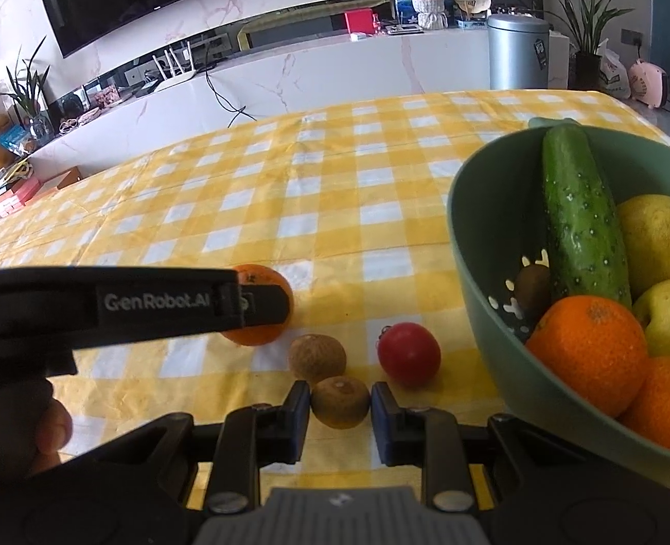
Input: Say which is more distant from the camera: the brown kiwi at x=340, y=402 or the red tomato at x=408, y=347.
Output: the red tomato
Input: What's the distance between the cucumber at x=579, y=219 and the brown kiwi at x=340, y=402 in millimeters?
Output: about 126 mm
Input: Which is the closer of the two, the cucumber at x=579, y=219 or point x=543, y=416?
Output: point x=543, y=416
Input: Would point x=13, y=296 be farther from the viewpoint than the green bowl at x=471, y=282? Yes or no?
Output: no
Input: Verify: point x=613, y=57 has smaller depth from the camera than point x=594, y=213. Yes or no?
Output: no
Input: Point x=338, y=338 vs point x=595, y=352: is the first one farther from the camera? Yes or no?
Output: yes
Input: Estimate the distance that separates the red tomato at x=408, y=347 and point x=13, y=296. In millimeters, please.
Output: about 153 mm
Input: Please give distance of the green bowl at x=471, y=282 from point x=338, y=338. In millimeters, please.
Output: about 111 mm
